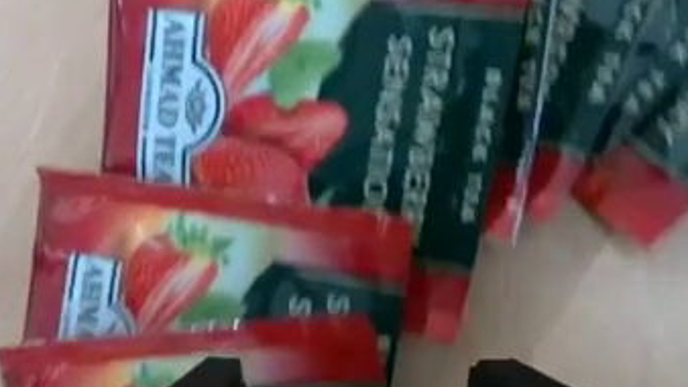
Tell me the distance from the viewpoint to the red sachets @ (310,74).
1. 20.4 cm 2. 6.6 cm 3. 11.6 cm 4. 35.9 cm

3

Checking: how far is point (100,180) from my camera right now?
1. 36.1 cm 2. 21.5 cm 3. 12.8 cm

3

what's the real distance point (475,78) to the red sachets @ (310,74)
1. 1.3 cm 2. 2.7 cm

2

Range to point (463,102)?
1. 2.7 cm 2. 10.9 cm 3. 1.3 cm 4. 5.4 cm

2

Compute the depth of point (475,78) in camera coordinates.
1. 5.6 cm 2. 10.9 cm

2

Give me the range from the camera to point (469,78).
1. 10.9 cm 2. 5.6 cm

1

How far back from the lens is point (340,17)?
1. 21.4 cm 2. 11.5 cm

2

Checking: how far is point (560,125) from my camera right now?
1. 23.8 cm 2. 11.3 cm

2

